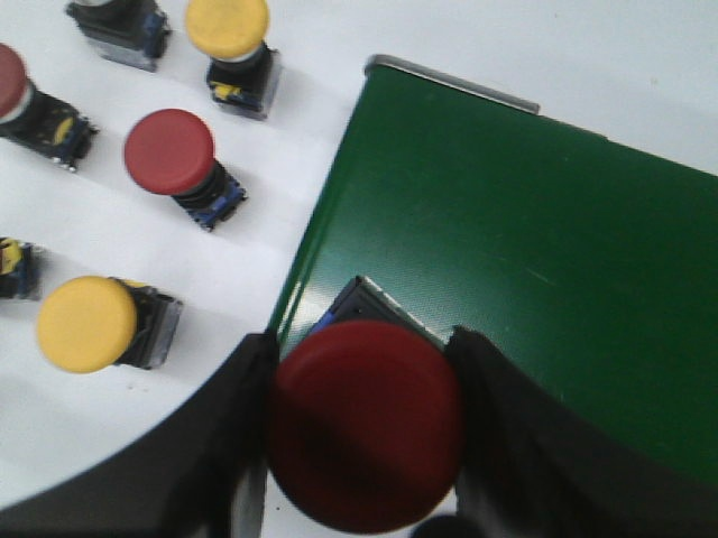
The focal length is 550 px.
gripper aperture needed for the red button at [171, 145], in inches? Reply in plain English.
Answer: To grasp the red button at [171, 145], the gripper must open about 1.5 in.
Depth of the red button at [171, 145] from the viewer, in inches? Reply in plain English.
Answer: The distance from the camera to the red button at [171, 145] comes out to 9.2 in.
